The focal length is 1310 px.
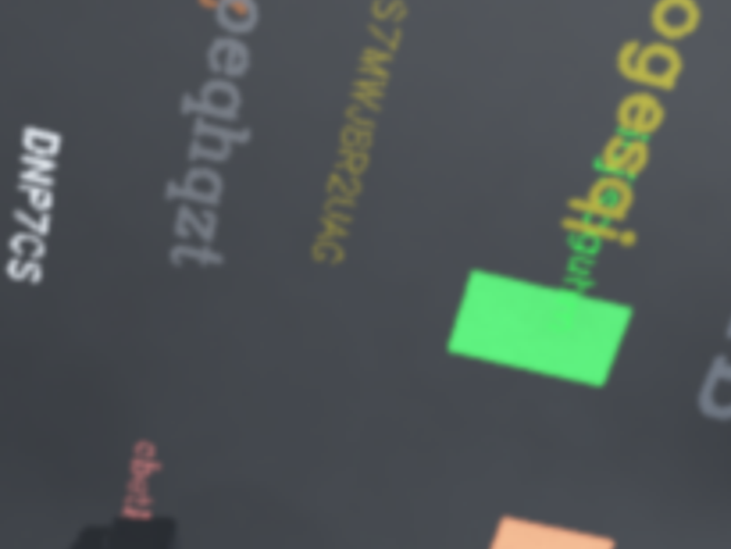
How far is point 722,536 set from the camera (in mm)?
148

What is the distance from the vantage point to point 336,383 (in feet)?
0.461

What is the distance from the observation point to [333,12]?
12.5 centimetres

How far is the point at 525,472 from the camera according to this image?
0.475ft

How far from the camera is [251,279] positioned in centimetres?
13.6

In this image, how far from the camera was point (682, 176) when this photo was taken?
0.428ft
